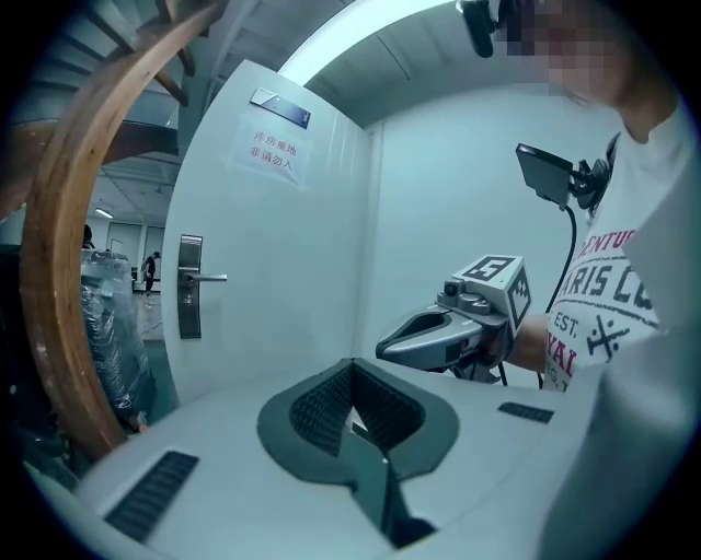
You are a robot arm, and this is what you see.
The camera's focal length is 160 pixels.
Give the pixel coordinates of the lever handle. Answer in JSON.
Answer:
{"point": [210, 279]}
